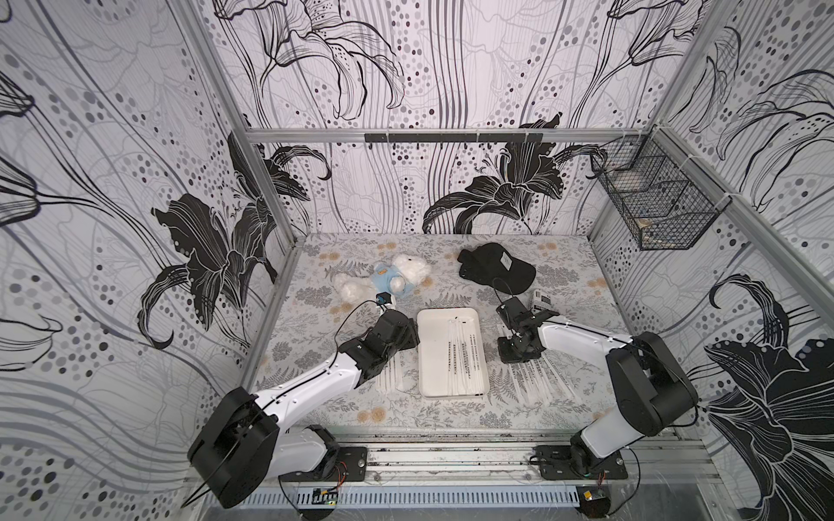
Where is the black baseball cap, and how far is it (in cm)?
(491, 265), 107.4 cm
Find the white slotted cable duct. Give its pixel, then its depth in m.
(523, 498), 0.712 m
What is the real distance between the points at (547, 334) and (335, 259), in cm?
81.1
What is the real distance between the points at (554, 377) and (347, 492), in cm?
59.8
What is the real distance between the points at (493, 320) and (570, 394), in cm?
29.1
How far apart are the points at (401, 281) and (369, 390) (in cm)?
31.9
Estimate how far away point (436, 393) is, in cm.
85.8
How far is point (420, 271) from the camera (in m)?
1.017
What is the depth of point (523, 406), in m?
0.840
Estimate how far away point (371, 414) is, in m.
0.834
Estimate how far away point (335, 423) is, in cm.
81.9
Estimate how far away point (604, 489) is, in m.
0.733
